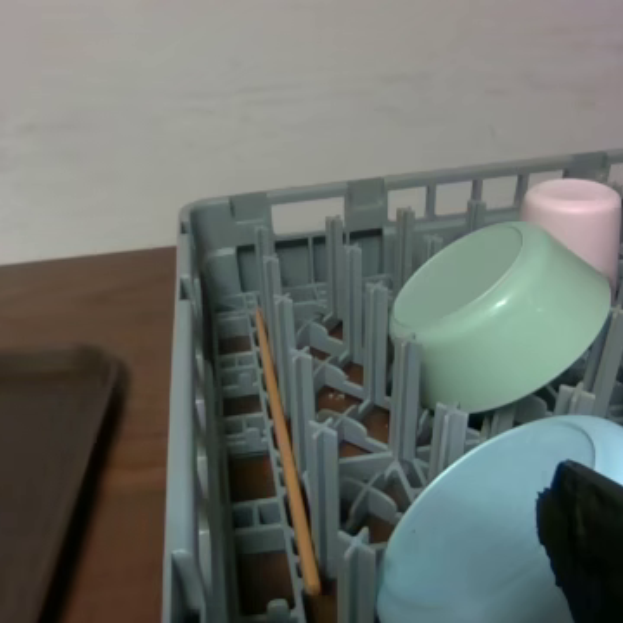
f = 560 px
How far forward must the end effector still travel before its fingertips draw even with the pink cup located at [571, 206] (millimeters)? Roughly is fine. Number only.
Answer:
276
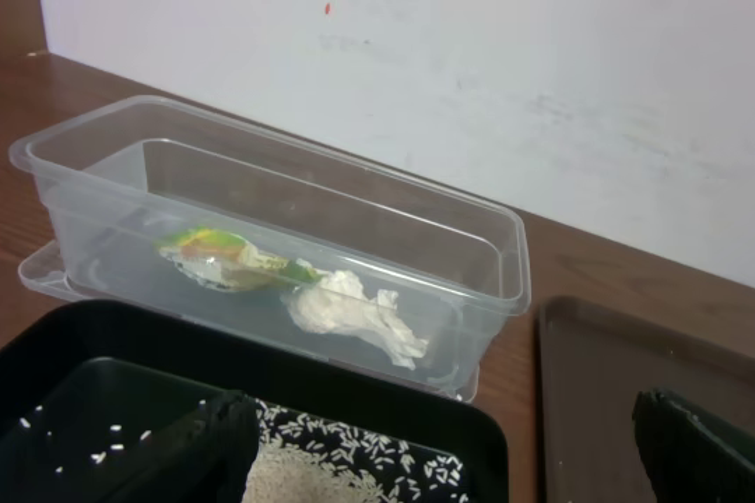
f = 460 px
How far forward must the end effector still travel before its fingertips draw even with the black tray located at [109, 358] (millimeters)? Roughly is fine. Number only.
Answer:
145
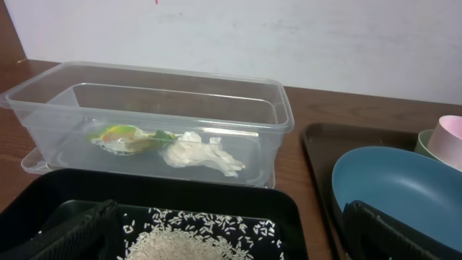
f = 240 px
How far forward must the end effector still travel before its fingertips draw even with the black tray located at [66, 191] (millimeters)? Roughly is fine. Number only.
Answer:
127
